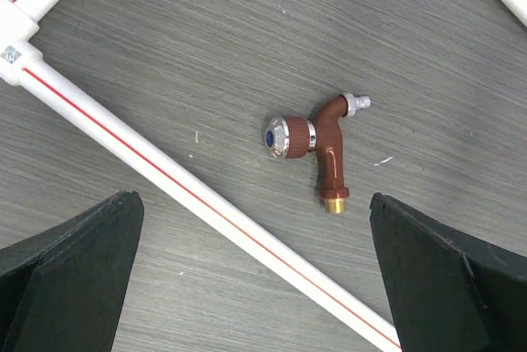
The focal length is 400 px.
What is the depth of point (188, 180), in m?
0.32
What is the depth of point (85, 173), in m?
0.33
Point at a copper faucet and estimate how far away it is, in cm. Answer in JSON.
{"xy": [291, 136], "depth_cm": 33.5}
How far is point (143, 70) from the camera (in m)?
0.34
